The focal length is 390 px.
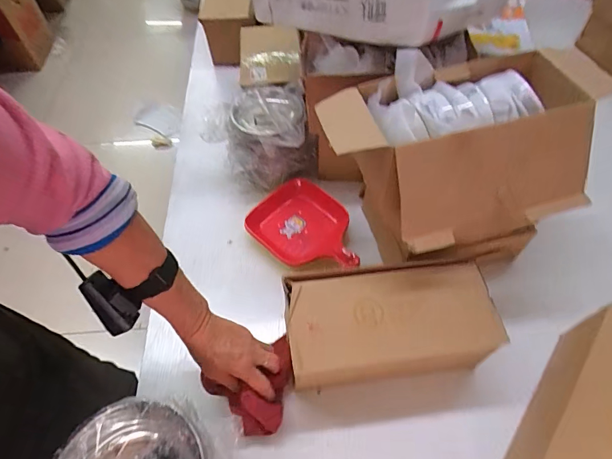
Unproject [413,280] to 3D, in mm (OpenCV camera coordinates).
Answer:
(146, 69, 523)

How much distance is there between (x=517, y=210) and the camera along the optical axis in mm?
470

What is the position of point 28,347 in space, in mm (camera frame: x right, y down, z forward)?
(-334, 141, 463)

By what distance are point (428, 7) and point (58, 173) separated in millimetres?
437

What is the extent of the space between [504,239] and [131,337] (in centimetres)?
102.3

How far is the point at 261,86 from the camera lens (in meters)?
0.738

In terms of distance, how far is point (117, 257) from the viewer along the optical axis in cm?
39.4

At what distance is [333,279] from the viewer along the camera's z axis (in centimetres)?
52.7

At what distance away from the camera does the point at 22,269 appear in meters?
1.340

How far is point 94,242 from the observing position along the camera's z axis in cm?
36.1

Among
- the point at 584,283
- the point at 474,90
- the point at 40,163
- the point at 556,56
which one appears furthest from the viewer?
the point at 584,283

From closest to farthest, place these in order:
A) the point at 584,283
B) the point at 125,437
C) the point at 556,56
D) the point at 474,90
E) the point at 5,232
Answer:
the point at 125,437
the point at 474,90
the point at 556,56
the point at 584,283
the point at 5,232

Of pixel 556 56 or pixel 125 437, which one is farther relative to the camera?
pixel 556 56

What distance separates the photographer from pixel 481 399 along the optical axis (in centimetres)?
58.3

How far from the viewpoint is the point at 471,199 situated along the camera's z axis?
1.532ft

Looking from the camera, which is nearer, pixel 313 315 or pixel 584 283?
pixel 313 315

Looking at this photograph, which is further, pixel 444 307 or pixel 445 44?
pixel 445 44

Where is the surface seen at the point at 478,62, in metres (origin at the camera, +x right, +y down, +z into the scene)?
(0.229, -0.222, 0.513)

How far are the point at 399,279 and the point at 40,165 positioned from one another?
16.47 inches

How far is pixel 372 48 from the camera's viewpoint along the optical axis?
590mm

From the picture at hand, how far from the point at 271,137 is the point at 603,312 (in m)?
0.535

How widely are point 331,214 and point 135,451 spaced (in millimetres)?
466

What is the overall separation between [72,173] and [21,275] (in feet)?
4.359
